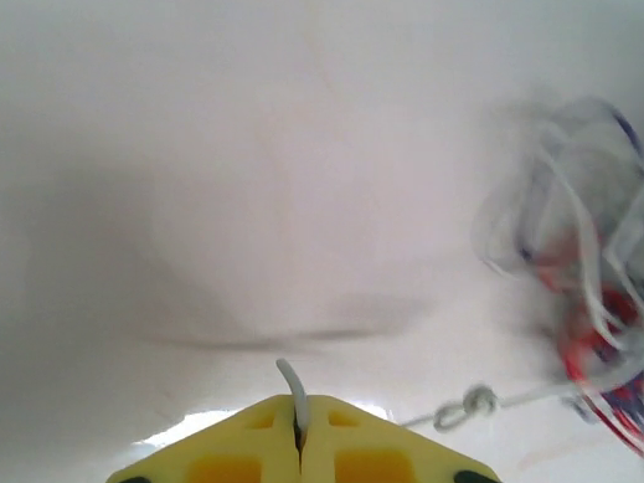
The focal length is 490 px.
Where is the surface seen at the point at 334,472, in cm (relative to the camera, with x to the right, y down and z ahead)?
(0.2, 3.1, 6.6)

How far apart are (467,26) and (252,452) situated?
0.137 meters

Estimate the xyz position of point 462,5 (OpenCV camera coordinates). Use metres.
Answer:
(0.043, -0.072, 0.150)

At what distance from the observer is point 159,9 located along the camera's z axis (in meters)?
0.112

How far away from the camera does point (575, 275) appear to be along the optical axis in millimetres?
179

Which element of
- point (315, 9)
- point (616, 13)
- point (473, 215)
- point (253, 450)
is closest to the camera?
point (253, 450)

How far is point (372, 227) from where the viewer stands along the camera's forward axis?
0.462ft

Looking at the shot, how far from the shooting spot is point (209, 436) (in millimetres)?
74

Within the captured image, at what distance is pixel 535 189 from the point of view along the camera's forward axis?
0.168 m

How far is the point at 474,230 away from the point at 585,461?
0.104 meters

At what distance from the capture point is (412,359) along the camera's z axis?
0.491 feet

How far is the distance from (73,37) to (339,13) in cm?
6.8

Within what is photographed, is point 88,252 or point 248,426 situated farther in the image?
point 88,252

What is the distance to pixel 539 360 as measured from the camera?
173mm

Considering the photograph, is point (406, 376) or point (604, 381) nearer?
point (406, 376)

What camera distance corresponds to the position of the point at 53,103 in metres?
0.104

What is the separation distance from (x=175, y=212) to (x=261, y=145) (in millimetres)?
28

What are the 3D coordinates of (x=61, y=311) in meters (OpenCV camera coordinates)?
(-0.059, 0.016, 0.107)

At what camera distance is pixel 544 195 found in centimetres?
17.0

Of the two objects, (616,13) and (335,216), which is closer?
(335,216)

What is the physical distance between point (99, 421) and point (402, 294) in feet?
0.288

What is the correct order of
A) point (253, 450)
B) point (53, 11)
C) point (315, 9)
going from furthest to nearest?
point (315, 9) > point (53, 11) > point (253, 450)

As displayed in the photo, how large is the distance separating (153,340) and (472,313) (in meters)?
0.099
